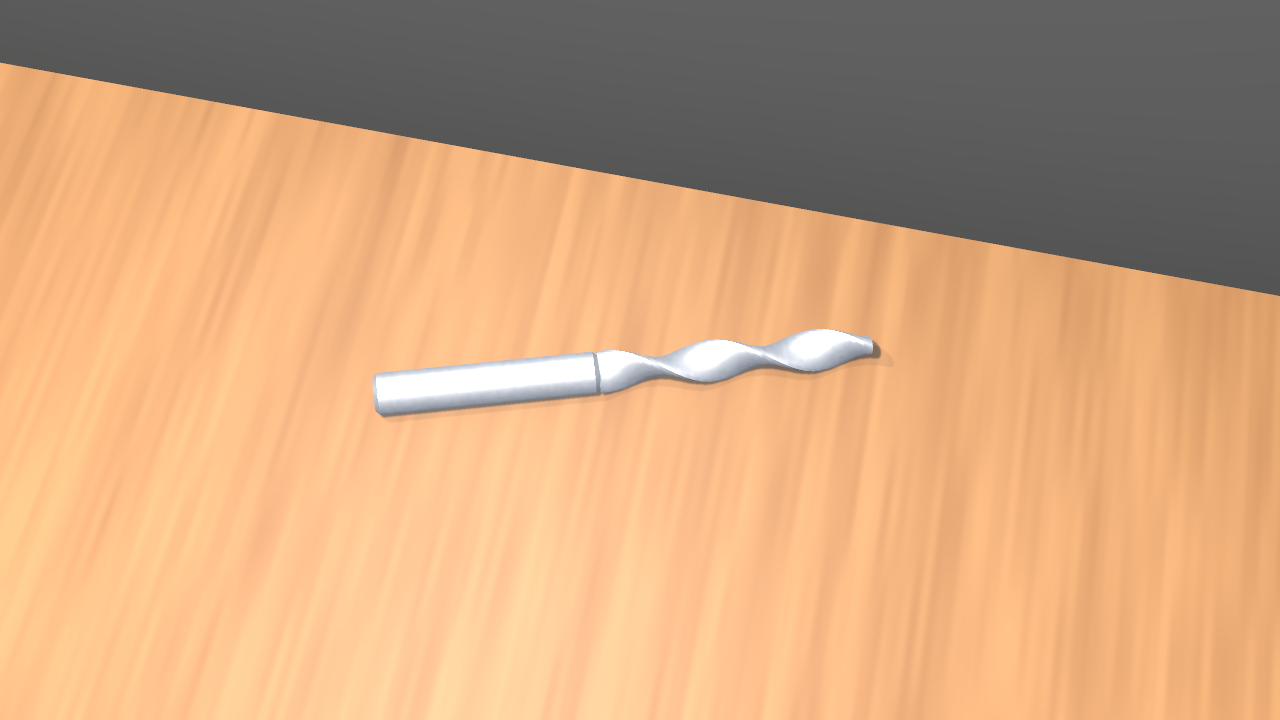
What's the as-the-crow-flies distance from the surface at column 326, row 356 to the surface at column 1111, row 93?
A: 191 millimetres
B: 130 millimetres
B
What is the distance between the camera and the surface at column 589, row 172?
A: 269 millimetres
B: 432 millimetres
B
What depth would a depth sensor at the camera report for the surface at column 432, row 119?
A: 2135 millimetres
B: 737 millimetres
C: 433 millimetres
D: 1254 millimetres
C
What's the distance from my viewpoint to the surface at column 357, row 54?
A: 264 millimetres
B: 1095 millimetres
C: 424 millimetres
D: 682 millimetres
C
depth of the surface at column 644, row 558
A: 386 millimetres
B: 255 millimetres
A
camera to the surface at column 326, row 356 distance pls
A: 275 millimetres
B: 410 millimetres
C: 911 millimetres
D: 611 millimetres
B
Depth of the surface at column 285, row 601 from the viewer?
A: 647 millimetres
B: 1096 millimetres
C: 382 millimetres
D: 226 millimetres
C
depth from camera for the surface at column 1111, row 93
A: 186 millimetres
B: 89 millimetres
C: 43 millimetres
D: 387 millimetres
D
